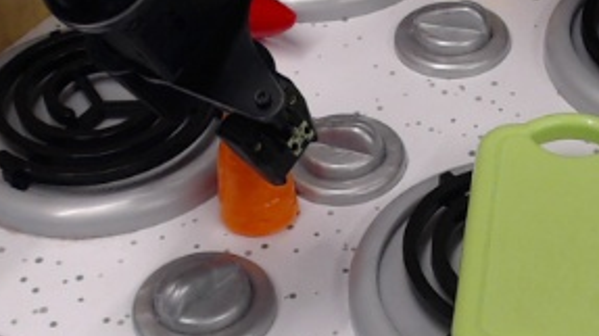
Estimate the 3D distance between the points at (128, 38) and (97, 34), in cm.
6.3
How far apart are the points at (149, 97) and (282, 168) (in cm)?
6.1
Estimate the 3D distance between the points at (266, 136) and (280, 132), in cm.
0.8
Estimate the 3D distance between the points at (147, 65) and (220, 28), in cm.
2.7
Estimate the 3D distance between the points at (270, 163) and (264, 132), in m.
0.016
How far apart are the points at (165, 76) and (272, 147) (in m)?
0.043
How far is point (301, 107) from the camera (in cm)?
43.2
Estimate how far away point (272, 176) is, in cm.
44.7
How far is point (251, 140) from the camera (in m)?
0.418
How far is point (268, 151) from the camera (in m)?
0.429
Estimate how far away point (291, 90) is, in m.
0.422
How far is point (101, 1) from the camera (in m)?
0.374
